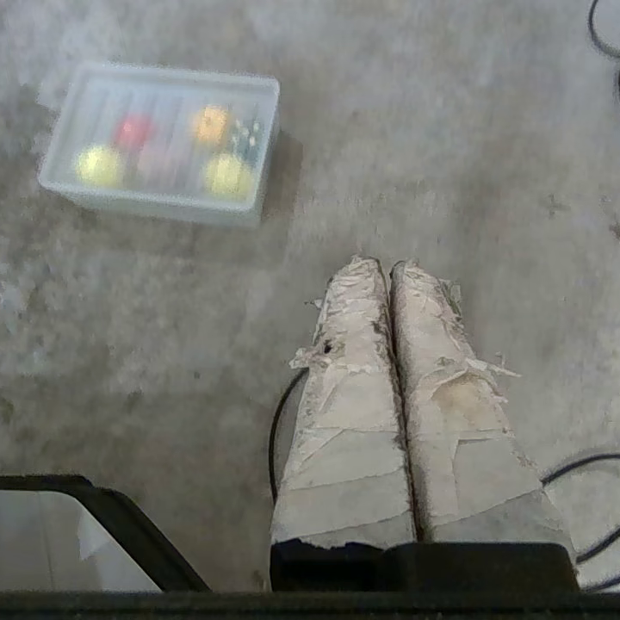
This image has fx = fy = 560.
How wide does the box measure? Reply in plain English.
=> From the image, the width of the box is estimated at 7.4 inches.
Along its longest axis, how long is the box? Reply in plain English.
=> The real-world length of the box comes to approximately 10.9 inches.
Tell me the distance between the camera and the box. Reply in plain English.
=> The z-distance from the camera to the box is 27.5 inches.
